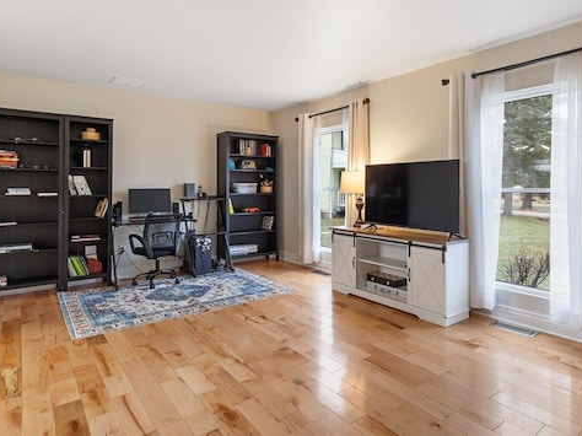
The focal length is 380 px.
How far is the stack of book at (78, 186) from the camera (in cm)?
456.2
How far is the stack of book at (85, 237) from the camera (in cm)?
462.1
